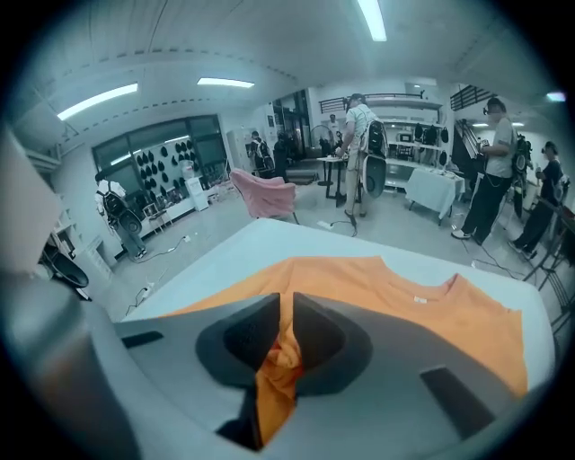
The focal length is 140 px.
In the real scene, the spot at (216, 115) and the spot at (347, 210) are separated by 15.0 feet, point to point.
From where the picture was taken, the spot at (347, 210) is about 5.9 feet away.
In camera coordinates, the spot at (190, 241) has a depth of 6.4 feet.
The nearer to the camera, of the spot at (205, 137) and the spot at (407, 267), is the spot at (407, 267).
Checking the spot at (216, 115) against the spot at (390, 309), the farther from the camera turns out to be the spot at (216, 115).
Looking through the camera, the spot at (211, 240) is about 6.2 feet away.
